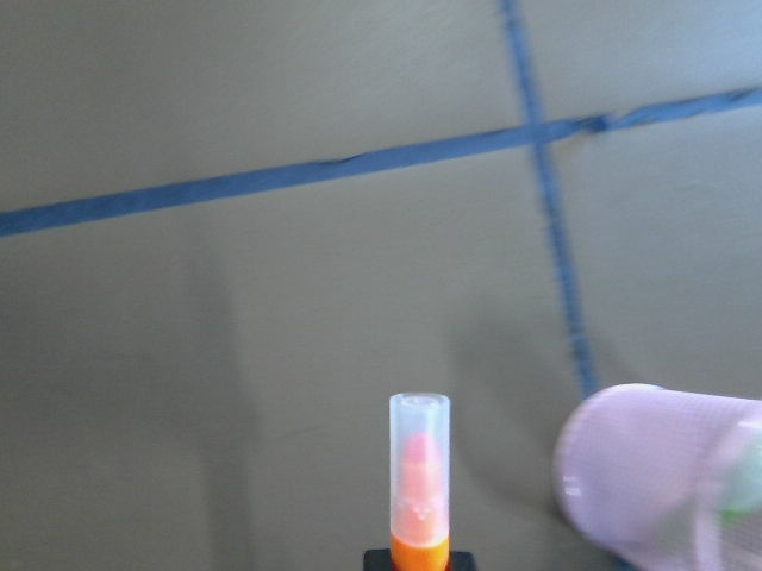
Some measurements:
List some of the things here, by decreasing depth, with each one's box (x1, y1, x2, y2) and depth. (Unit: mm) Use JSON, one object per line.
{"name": "blue tape", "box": [600, 88, 762, 130], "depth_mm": 305}
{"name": "blue tape", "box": [501, 0, 606, 397], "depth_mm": 275}
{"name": "blue tape", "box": [0, 119, 593, 237], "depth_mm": 235}

